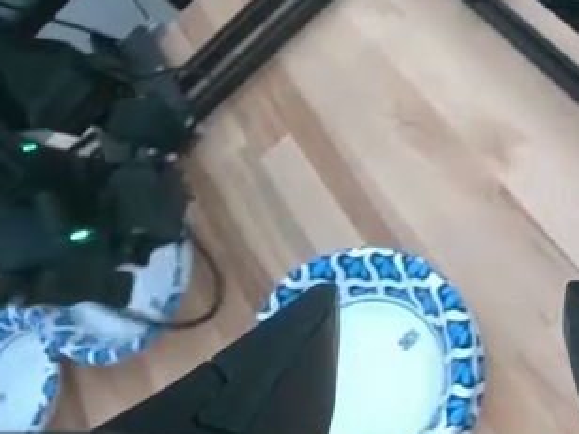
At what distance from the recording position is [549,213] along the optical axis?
1.561 ft

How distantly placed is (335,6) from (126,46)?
29.7 centimetres

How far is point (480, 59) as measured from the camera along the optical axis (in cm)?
55.7

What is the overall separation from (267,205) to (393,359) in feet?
0.741

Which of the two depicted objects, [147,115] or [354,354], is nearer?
[354,354]

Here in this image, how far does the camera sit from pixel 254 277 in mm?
621

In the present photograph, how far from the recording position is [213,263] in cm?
65.6

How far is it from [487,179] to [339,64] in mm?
223

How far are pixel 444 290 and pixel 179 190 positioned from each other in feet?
0.752

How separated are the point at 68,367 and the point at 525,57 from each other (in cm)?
58.3

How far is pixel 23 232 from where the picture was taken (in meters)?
0.434

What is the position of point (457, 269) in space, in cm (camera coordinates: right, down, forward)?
(14.3, 4.5, 50.6)

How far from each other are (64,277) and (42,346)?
12.56 inches

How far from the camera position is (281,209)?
63.0cm

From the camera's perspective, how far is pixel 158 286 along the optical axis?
1.887 feet

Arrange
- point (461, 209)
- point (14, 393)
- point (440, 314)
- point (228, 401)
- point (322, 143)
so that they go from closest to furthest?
point (228, 401), point (440, 314), point (461, 209), point (322, 143), point (14, 393)

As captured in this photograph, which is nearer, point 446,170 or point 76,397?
point 446,170

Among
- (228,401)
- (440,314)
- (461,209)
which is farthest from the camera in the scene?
(461,209)

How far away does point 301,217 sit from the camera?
24.16 inches

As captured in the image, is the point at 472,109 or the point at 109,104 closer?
the point at 472,109

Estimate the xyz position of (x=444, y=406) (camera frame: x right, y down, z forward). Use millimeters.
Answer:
(109, 133, 419)

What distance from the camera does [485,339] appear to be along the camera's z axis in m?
0.474

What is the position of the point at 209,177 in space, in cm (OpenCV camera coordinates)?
(-8.5, -4.4, 70.1)
